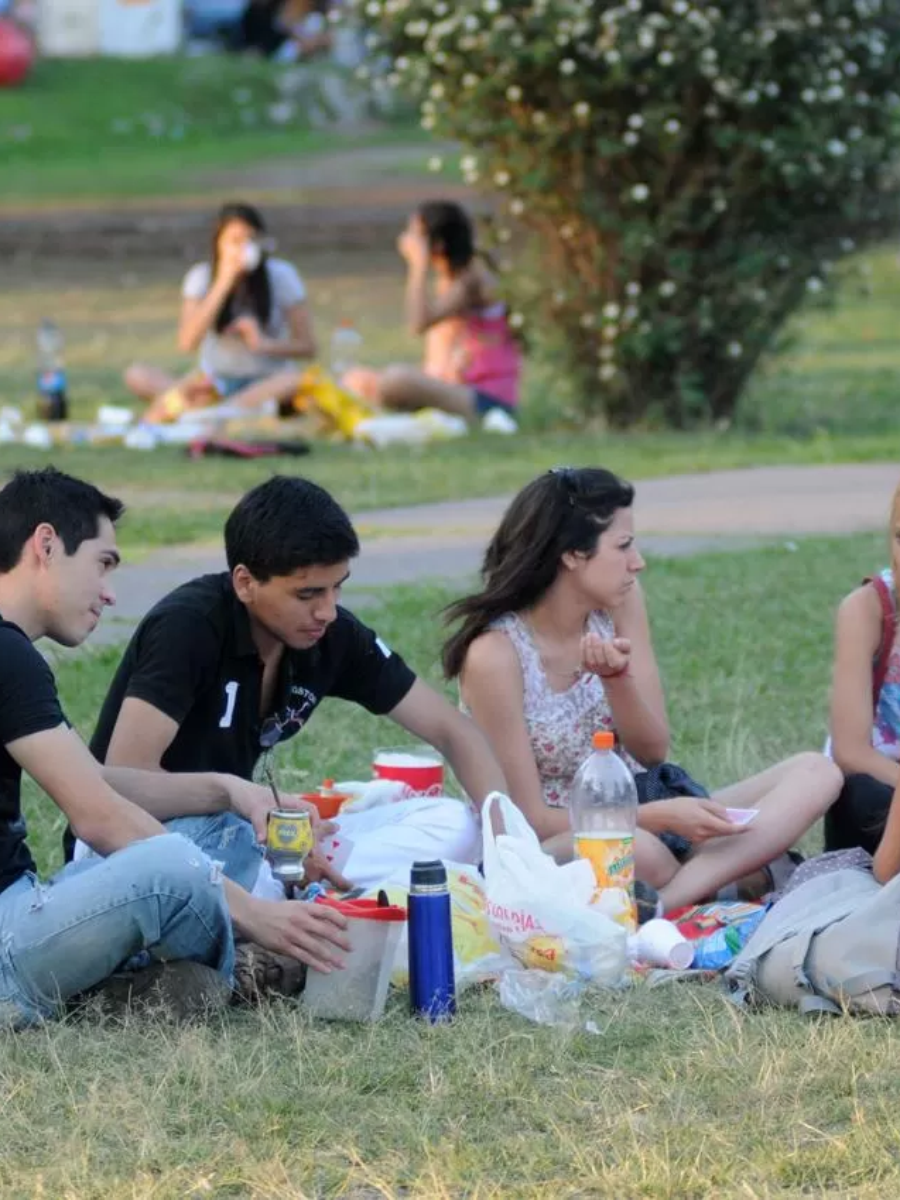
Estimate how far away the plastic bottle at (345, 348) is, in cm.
3082.0
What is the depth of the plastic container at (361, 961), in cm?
1021.9
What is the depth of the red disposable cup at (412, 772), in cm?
1241.4
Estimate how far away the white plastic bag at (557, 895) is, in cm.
1082.8
